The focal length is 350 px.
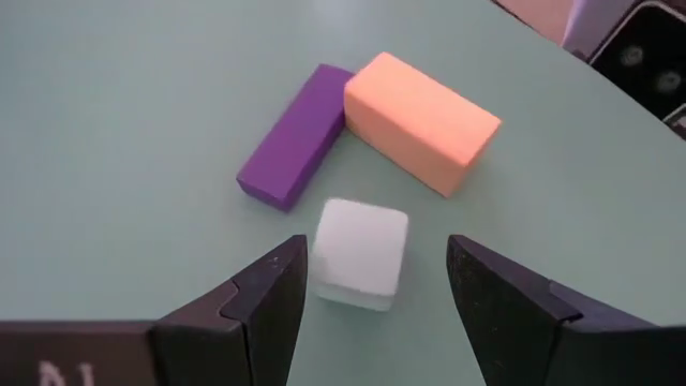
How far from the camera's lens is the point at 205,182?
0.159m

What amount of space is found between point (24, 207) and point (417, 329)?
180mm

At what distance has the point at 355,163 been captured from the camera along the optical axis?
0.528ft

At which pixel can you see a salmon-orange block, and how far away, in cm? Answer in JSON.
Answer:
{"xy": [422, 121], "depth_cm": 13.6}

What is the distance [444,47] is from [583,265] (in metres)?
0.128

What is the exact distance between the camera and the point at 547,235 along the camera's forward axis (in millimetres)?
144

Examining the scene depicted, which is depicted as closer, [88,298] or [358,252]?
[358,252]

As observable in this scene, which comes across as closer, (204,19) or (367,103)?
(367,103)

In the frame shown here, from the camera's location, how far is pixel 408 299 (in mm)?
135

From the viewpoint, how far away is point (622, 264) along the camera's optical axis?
0.139 meters

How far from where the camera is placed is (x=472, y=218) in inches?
5.84

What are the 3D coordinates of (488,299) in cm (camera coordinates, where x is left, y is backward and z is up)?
(-3.4, -8.2, -2.4)

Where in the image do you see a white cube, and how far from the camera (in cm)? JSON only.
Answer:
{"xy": [359, 254], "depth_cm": 11.1}

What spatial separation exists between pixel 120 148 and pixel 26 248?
5.7 centimetres

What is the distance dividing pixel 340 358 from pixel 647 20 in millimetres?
187

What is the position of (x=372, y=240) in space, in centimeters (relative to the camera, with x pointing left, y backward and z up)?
(-0.9, -11.3, -1.4)

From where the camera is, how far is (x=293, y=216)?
151 millimetres

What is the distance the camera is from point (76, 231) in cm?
15.0

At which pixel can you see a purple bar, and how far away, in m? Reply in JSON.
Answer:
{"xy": [295, 150], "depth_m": 0.149}

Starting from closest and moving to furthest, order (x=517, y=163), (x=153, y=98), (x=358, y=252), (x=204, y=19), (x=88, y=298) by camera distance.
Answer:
1. (x=358, y=252)
2. (x=88, y=298)
3. (x=517, y=163)
4. (x=153, y=98)
5. (x=204, y=19)
